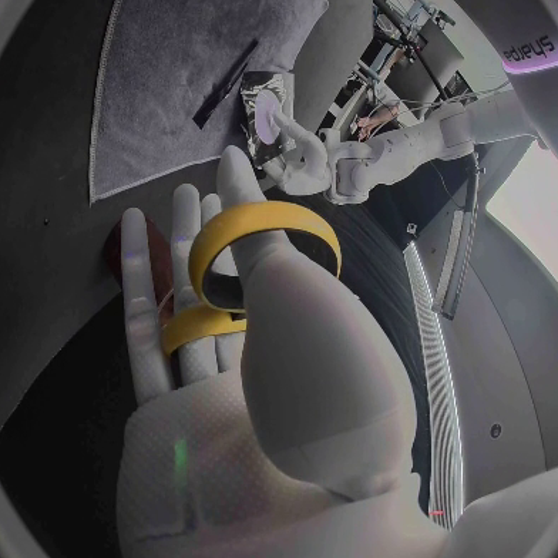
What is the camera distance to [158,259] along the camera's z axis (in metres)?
0.200

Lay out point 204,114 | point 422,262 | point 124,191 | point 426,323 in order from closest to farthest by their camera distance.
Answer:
1. point 124,191
2. point 204,114
3. point 426,323
4. point 422,262

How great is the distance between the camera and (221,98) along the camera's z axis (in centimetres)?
21.2

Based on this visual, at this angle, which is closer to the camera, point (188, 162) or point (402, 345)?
point (188, 162)

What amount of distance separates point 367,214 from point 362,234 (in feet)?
2.334

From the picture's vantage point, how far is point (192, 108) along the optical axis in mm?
187

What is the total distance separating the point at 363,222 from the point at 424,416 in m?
1.753

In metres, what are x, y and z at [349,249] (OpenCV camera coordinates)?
(0.599, -0.198, 1.545)

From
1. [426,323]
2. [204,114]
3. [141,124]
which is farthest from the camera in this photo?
[426,323]

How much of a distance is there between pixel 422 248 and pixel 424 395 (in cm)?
185.7

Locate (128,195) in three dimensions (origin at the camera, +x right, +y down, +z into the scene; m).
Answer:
(-0.184, -0.079, 0.182)

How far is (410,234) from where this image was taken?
2.604m

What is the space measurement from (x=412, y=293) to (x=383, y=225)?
41.46 inches

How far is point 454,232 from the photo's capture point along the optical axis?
592 millimetres

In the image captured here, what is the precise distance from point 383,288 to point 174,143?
5.732ft

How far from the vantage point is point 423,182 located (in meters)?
2.292

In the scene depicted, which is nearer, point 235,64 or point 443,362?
point 235,64

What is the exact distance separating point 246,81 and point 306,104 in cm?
30.0

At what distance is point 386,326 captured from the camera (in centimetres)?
130.2

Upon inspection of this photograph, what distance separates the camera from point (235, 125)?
0.920ft

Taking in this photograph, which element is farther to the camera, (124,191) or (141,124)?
(124,191)

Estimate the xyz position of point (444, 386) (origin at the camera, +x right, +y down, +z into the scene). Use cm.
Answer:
(135.2, 72.6, 112.0)

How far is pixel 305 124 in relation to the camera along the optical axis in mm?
532
